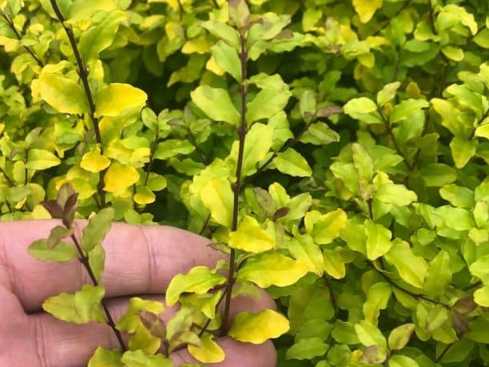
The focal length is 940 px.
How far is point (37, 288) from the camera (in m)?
0.271
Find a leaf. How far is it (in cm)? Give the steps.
Pixel: (272, 270)
Opposite edges: (236, 272), (309, 270)
Size in pixels = sqrt((309 - 236)^2 + (272 - 270)^2) = 73 px
Real size ≈ 1.8 cm
Depth = focal length * real size / size in pixels = 940 * 1.8 / 73 = 23.2 cm
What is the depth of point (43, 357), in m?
0.264
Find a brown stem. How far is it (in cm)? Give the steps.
Pixel: (96, 282)
Opposite edges: (72, 232), (124, 349)
Size in pixels = sqrt((124 - 72)^2 + (349 - 232)^2) = 128 px
Real size ≈ 3.0 cm
Depth = focal length * real size / size in pixels = 940 * 3.0 / 128 = 22.0 cm
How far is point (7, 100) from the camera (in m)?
0.328
